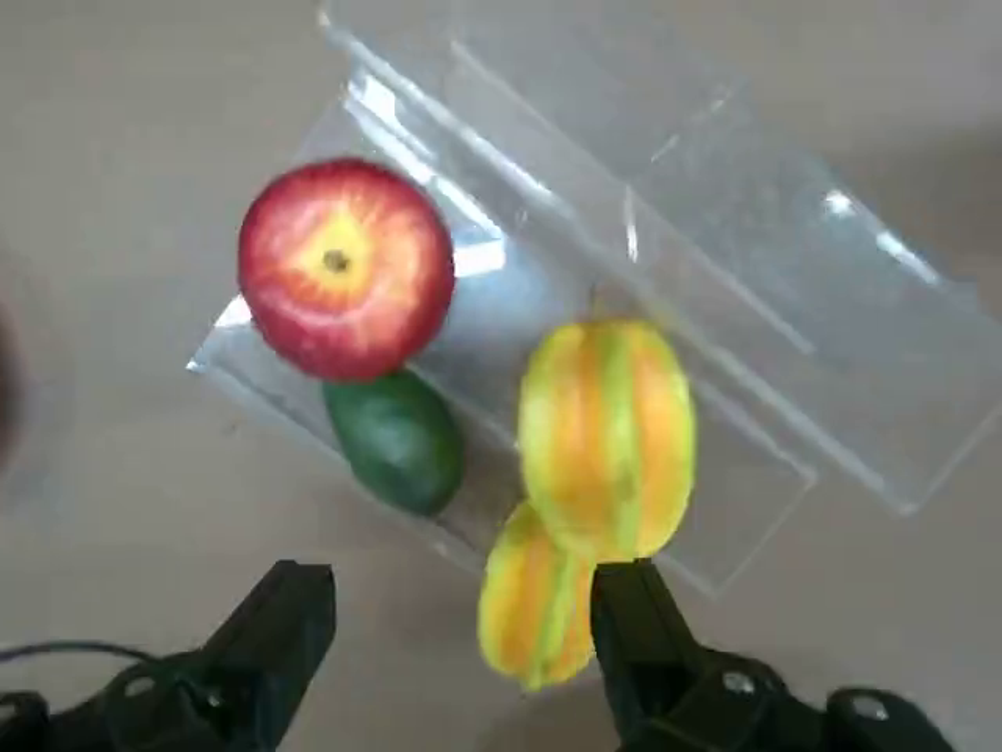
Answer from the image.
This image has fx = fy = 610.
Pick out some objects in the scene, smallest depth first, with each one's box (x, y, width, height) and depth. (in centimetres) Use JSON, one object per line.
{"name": "red apple", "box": [238, 158, 216, 223], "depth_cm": 20.0}
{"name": "green avocado", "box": [323, 370, 140, 147], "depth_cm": 28.7}
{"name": "clear plastic bag", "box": [193, 0, 809, 592], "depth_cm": 35.5}

